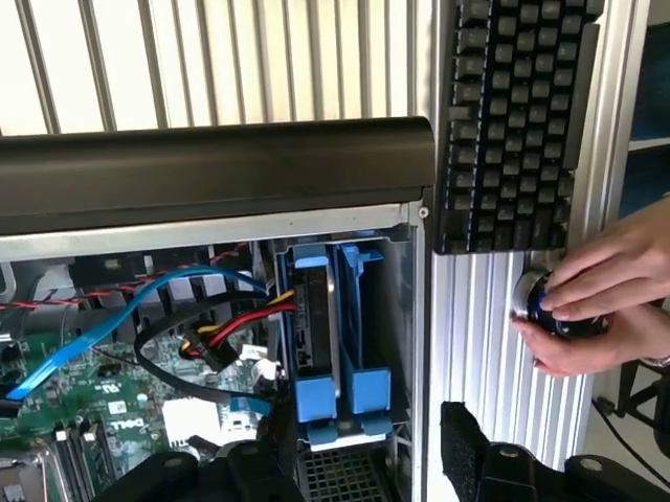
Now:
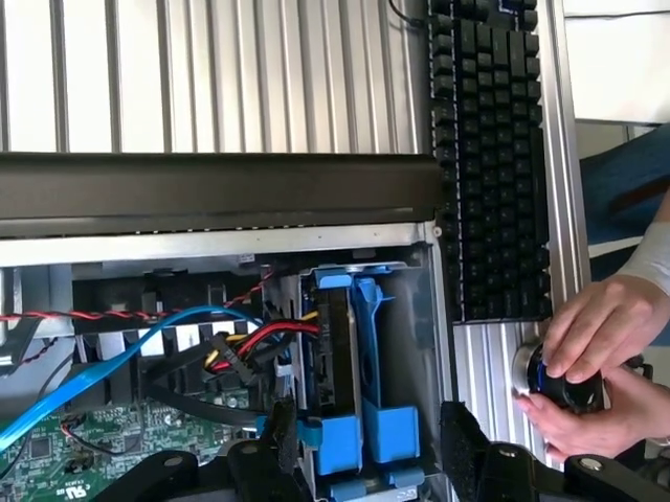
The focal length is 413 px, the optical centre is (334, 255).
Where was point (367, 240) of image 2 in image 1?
[348, 223]
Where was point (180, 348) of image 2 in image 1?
[175, 297]
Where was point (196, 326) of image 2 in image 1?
[187, 279]
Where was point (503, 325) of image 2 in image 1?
[511, 252]
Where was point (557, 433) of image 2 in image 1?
[546, 353]
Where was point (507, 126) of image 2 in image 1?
[553, 23]
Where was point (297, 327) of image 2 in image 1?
[272, 311]
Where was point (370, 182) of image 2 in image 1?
[349, 160]
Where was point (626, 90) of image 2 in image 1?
out of view
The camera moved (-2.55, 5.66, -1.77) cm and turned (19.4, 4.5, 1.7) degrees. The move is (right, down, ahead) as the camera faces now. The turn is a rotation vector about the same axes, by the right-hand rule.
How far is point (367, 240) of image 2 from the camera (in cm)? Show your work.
Same point in image 1: (348, 223)
Lens distortion: small
Corrected for the turn = (348, 223) rotated by (-19.4, -4.5, -1.7) degrees = (316, 366)
Disparity in y = 366 - 240 = 126 px
Pixels from centre = 366 - 255 = 111 px
Depth = (focal length * move down - pixels from centre * move ahead) / disparity = (413 * 5.66 - 111 * (-1.77)) / 126 = (2337.58 - (-196.47)) / 126 = 2534.05 / 126 = 20.1 cm
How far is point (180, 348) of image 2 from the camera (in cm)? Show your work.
Same point in image 1: (175, 297)
Lens distortion: small
Corrected for the turn = (175, 297) rotated by (-19.4, -4.5, -1.7) degrees = (121, 460)
Disparity in y = 460 - 348 = 112 px
Pixels from centre = 460 - 255 = 205 px
Depth = (focal length * move down - pixels from centre * move ahead) / disparity = (413 * 5.66 - 205 * (-1.77)) / 112 = (2337.58 - (-362.85)) / 112 = 2700.43 / 112 = 24.1 cm
